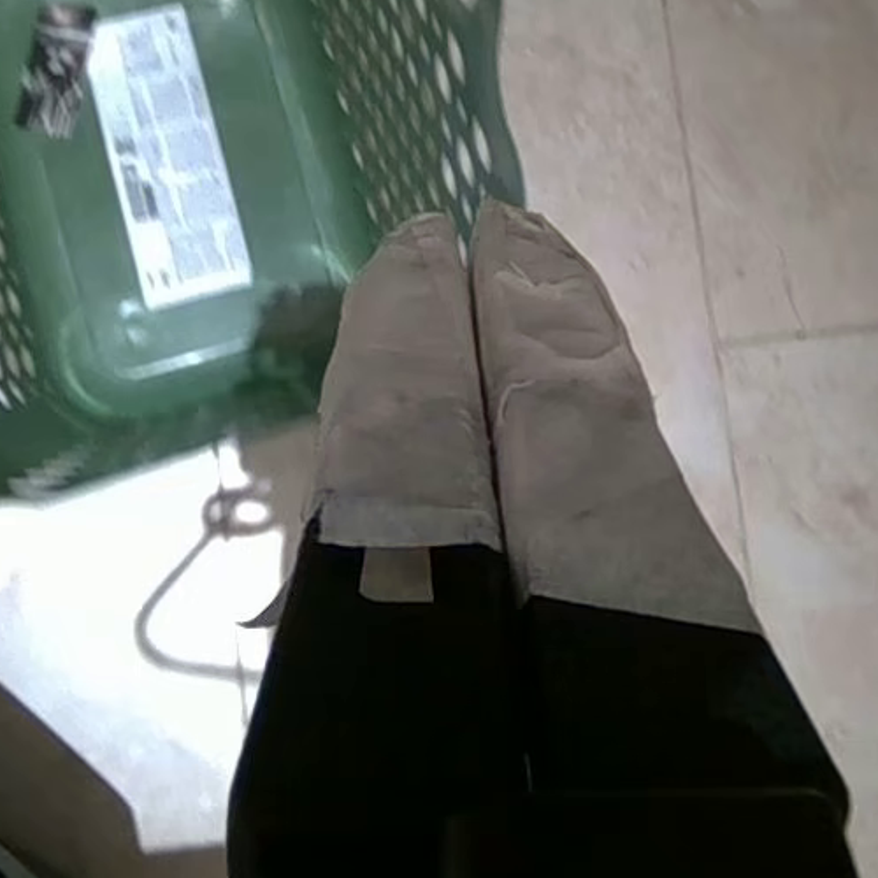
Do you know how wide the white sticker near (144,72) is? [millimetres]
Approx. 72 millimetres
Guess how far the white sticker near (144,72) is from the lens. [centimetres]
Approx. 75.2 centimetres
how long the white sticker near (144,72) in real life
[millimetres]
Approx. 195 millimetres
